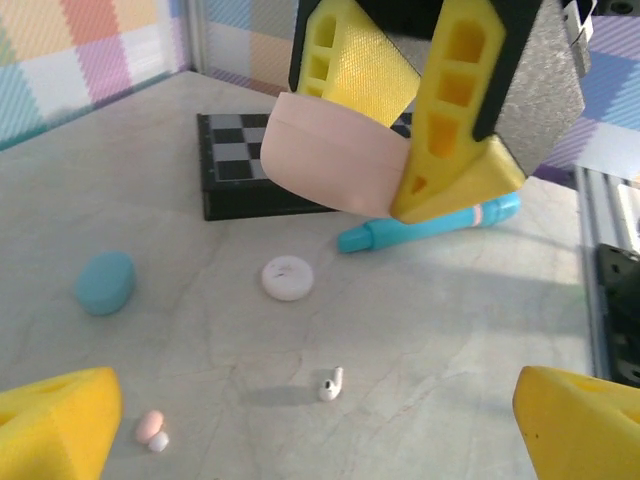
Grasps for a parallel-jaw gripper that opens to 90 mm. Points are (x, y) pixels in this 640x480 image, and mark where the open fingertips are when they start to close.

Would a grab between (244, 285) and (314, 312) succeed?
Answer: No

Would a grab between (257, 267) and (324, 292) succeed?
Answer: Yes

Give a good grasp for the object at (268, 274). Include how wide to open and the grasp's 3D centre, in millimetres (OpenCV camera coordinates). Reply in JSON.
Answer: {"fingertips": [[250, 279], [322, 285]], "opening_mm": 69, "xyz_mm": [-27, 40, 379]}

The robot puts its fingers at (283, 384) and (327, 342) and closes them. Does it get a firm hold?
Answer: No

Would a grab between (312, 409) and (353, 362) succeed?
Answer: Yes

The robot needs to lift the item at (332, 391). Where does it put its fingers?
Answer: [[308, 373], [353, 411]]

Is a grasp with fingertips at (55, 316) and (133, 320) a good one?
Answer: No

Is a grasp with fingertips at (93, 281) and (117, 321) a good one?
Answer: No

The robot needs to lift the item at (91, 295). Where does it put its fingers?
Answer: [[65, 278], [154, 299]]

